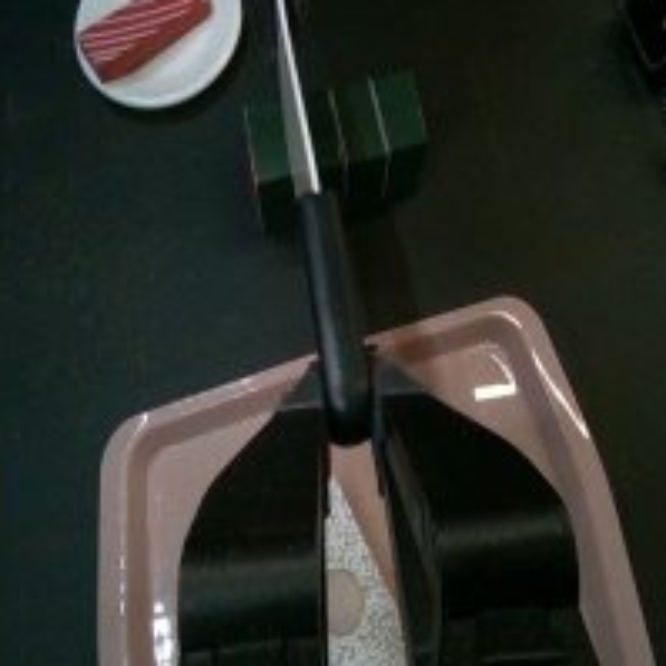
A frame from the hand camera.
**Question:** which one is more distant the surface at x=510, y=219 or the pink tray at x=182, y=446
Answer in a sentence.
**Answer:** In terms of distance to the camera, between the surface at x=510, y=219 and the pink tray at x=182, y=446 the larger belongs to the surface at x=510, y=219.

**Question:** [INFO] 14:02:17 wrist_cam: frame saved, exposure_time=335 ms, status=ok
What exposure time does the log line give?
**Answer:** The log line gives an exposure time of 335 ms.

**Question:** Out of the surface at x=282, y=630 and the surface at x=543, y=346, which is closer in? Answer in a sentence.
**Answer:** When the surface at x=282, y=630 and the surface at x=543, y=346 are compared by distance to the camera, the closer is the surface at x=282, y=630.

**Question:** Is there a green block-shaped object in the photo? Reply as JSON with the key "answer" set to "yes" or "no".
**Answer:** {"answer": "yes"}

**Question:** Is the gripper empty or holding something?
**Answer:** The gripper is holding a knife by its handle.

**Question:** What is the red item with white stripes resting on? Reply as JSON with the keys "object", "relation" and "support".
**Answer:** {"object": "red item with white stripes", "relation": "on", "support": "white plate"}

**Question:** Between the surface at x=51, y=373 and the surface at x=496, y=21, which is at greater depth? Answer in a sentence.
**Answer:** Of the surface at x=51, y=373 and the surface at x=496, y=21, the camera is farther from the surface at x=496, y=21.

